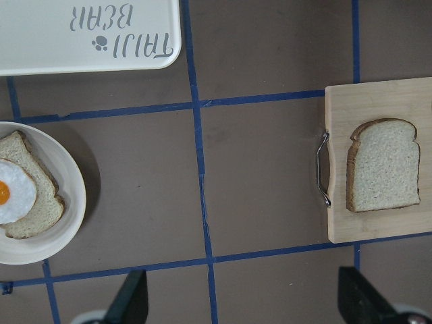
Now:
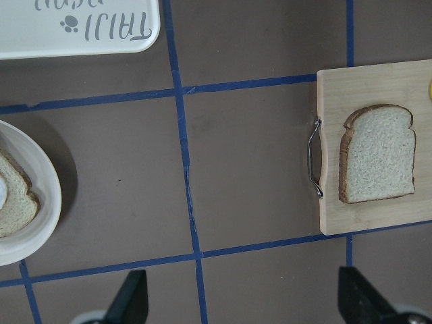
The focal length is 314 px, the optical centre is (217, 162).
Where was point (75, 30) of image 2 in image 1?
[105, 49]
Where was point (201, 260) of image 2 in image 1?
[213, 265]
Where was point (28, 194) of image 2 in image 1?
[55, 196]
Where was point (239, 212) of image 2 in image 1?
[250, 219]
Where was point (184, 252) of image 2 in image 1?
[197, 256]
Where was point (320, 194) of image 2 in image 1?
[328, 203]
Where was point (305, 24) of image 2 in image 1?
[314, 44]
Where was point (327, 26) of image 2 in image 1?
[334, 46]
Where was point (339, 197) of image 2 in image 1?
[346, 206]
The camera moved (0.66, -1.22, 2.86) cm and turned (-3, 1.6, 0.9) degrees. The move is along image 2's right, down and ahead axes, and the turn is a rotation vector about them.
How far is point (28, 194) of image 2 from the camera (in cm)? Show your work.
Same point in image 1: (55, 196)
Lens distortion: small
Without the rotation = (55, 196) rotated by (3, -1.6, -0.9) degrees = (45, 182)
Parallax in x = 45 - 28 = 17 px
Pixels from centre = 45 - 217 = -172 px
Depth = (focal length * move right - pixels from centre * move ahead) / parallax = (314 * 0.66 - (-172) * 2.86) / 17 = (207.24 - (-491.92)) / 17 = 699.16 / 17 = 41.1 cm
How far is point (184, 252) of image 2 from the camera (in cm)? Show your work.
Same point in image 1: (197, 256)
Lens distortion: small
Without the rotation = (197, 256) rotated by (3, -1.6, -0.9) degrees = (190, 239)
Parallax in y = 239 - 252 = -13 px
Pixels from centre = 239 - 162 = 77 px
Depth = (focal length * move down - pixels from centre * move ahead) / parallax = (314 * (-1.22) - 77 * 2.86) / (-13) = (-383.08 - 220.22) / (-13) = -603.3 / (-13) = 46.4 cm
